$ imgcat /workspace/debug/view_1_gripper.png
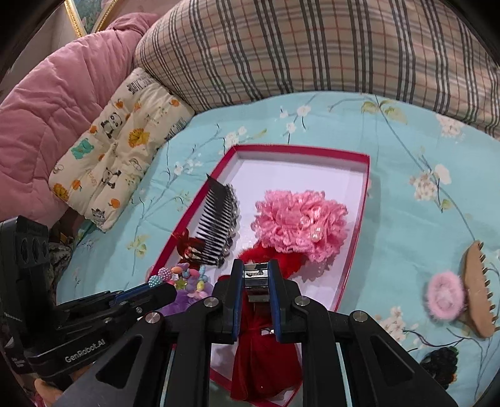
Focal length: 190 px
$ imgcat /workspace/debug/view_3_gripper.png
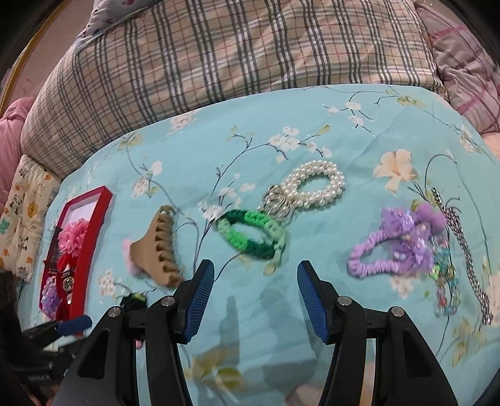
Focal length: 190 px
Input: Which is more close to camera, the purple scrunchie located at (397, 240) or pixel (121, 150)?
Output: The purple scrunchie located at (397, 240)
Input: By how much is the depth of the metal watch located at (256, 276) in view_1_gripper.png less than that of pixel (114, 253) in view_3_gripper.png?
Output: 0.125 meters
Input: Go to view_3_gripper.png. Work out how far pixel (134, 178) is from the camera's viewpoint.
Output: Around 0.307 meters
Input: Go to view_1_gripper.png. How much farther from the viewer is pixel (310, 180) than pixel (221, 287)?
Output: Around 0.147 meters
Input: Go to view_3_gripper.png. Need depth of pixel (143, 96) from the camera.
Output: Around 0.305 meters
